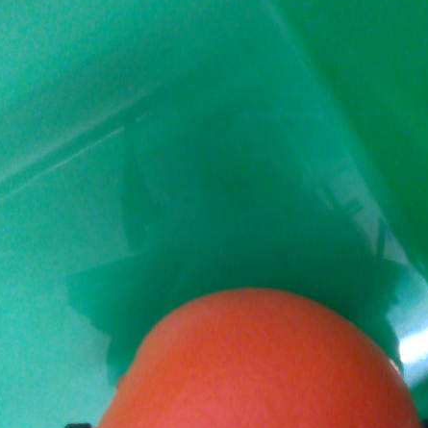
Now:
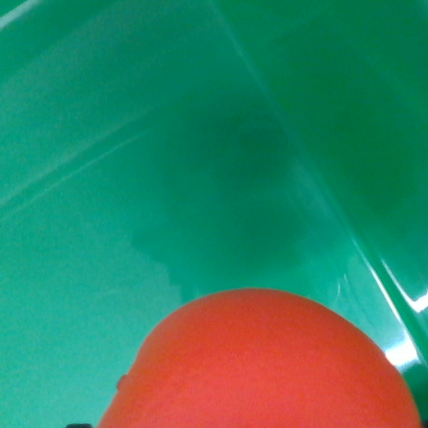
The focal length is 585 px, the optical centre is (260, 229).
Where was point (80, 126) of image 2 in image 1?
out of view
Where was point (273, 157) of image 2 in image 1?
[246, 42]
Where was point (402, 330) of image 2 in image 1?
out of view
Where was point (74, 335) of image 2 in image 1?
out of view
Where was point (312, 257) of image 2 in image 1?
[306, 198]
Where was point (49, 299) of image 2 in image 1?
out of view
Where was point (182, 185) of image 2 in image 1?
[107, 86]
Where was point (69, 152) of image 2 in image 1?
out of view
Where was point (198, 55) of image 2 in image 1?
out of view
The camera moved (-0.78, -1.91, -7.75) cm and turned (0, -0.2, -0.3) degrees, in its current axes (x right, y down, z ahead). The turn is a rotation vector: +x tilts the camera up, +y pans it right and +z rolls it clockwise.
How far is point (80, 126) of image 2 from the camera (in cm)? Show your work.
Match in image 1: out of view, so can't triangulate
Depth ≈ 22.2 cm
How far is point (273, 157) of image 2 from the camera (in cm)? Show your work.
Match in image 1: (246, 42)
Lens distortion: small
Without the rotation = (246, 42) rotated by (0, 0.2, 0.3) degrees = (249, 42)
Shift in y = 42 − 157 = -115 px
Pixels from centre = 42 − 229 = -187 px
Depth = (focal length × move down − pixels from centre × move ahead) ÷ shift = (585 × (-1.91) − (-187) × (-7.75)) ÷ (-115) = (-1117.35 − 1449.25) ÷ (-115) = -2566.6 ÷ (-115) = 22.3 cm
